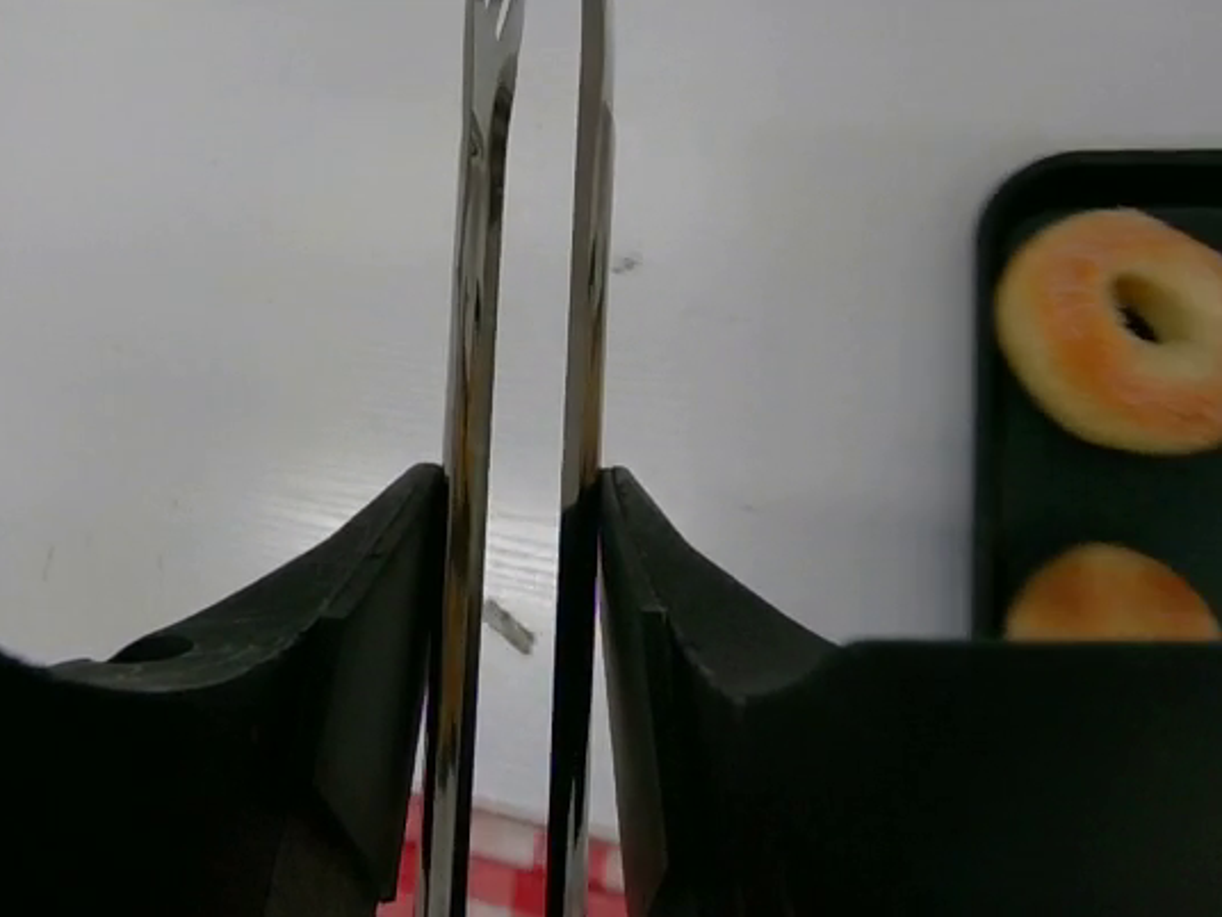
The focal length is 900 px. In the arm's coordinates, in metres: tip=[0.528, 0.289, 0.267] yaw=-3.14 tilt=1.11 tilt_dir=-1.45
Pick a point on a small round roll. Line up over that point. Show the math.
Small round roll: pixel (1104, 591)
Spot straight below the gripper: (684, 542)
Error right in the image ≈ 0.149 m
Error up in the image ≈ -0.019 m
Image right, in the arm's axes = (cos(yaw), sin(yaw)) = (cos(-3.14), sin(-3.14)) = (-1.000, -0.002)
Image up, in the arm's axes = (-sin(yaw), cos(yaw)) = (0.002, -1.000)
Move = error right * image right + error up * image up = 0.149 * (-1.000, -0.002) + (-0.019) * (0.002, -1.000) = (-0.149, 0.019) m
Goal = tip + move = (0.528, 0.289) + (-0.149, 0.019) = (0.379, 0.308) m
Distance to move = sqrt((-0.149)^2 + 0.019^2) = 0.150 m
Already lined up (within 0.02 m)? 0.150 >= 0.02, so no
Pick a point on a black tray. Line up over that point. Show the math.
Black tray: pixel (1052, 491)
Spot straight below the gripper: (684, 542)
Error right in the image ≈ 0.145 m
Error up in the image ≈ 0.019 m
Image right, in the arm's axes = (cos(yaw), sin(yaw)) = (cos(-3.14), sin(-3.14)) = (-1.000, -0.002)
Image up, in the arm's axes = (-sin(yaw), cos(yaw)) = (0.002, -1.000)
Move = error right * image right + error up * image up = 0.145 * (-1.000, -0.002) + 0.019 * (0.002, -1.000) = (-0.145, -0.019) m
Goal = tip + move = (0.528, 0.289) + (-0.145, -0.019) = (0.383, 0.270) m
Distance to move = sqrt((-0.145)^2 + (-0.019)^2) = 0.146 m
Already lined up (within 0.02 m)? 0.146 >= 0.02, so no
